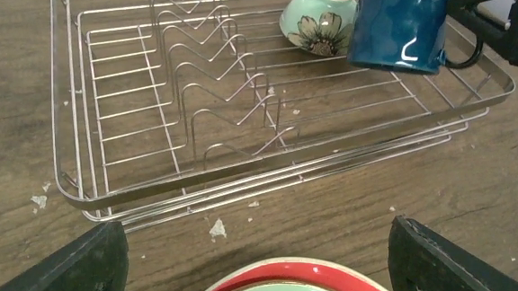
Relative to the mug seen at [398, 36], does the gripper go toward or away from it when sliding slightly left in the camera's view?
Away from.
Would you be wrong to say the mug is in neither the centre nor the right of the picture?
Yes.
